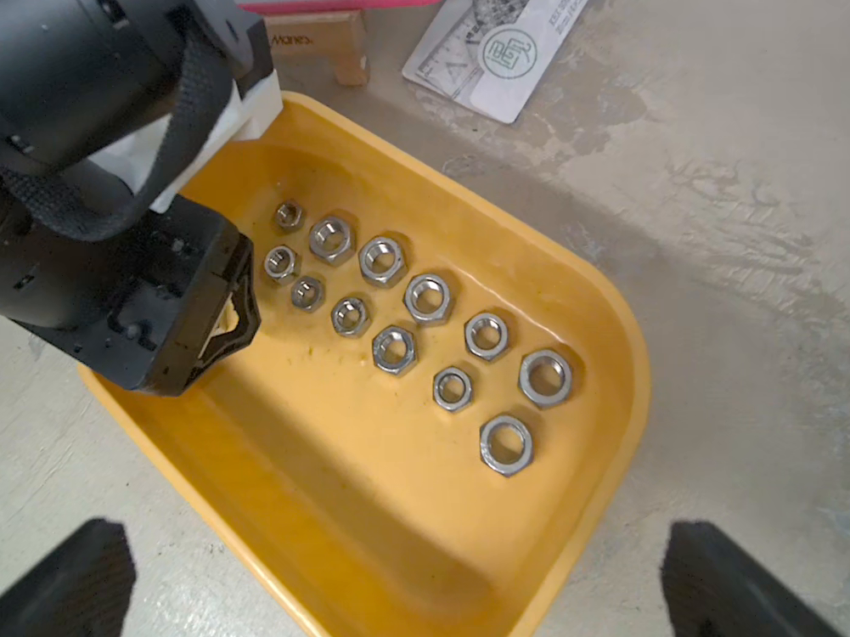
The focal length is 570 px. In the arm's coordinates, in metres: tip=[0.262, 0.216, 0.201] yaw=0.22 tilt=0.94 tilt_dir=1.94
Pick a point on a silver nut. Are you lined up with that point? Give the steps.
Silver nut: at (544, 370)
Where the gripper would land if lowered vertically: (482, 550)
Error right in the picture ≈ 0.035 m
Error up in the picture ≈ 0.072 m
Picture right, in the arm's axes = (cos(yaw), sin(yaw)) = (cos(0.22), sin(0.22)) = (0.976, 0.218)
Picture up, in the arm's axes = (-sin(yaw), cos(yaw)) = (-0.218, 0.976)
Move = error right × picture right + error up × picture up = 0.035 × (0.976, 0.218) + 0.072 × (-0.218, 0.976) = (0.018, 0.078) m
Target = tip + move = (0.262, 0.216) + (0.018, 0.078) = (0.280, 0.294) m
Length of the move = √(0.018² + 0.078²) = 0.080 m
Lined up (within 0.02 m)? 0.080 ≥ 0.02, so no
